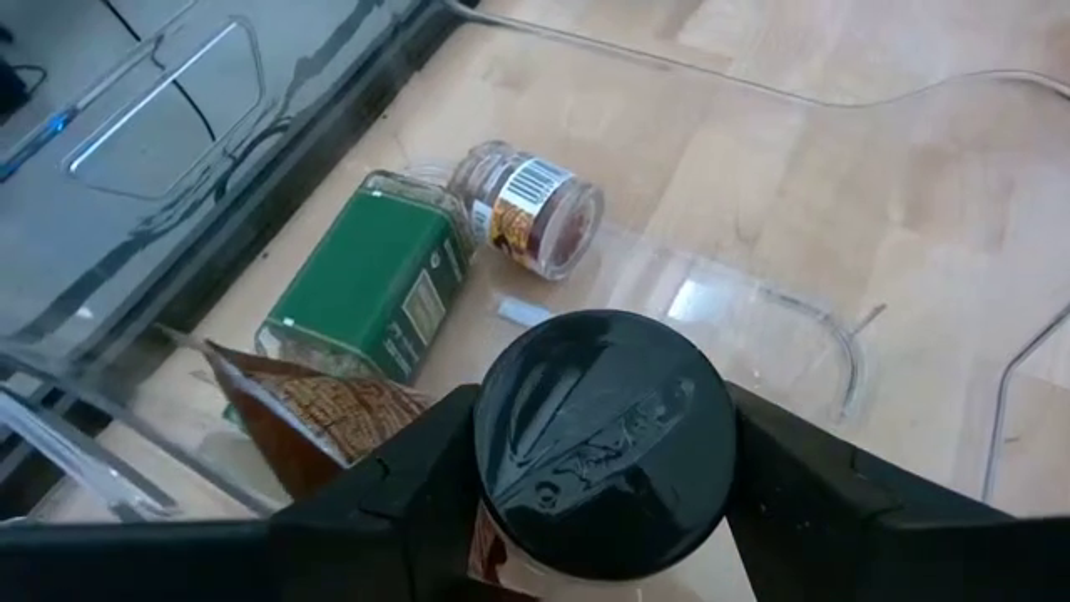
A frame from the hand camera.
Relative to the small spice jar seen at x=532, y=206, the black lid in camera depth is closer.
Vertical direction of the small spice jar from the black lid in the frame: up
